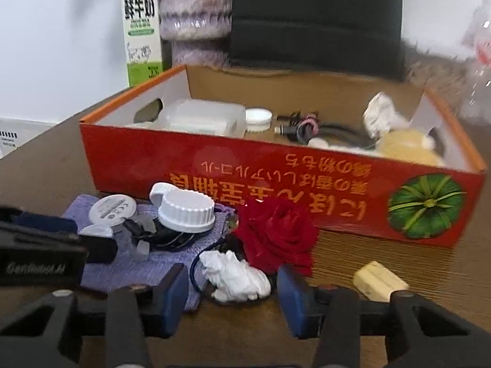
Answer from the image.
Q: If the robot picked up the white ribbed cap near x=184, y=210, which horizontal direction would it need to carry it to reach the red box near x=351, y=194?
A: right
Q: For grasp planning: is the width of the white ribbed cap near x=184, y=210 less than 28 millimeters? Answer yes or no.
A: no
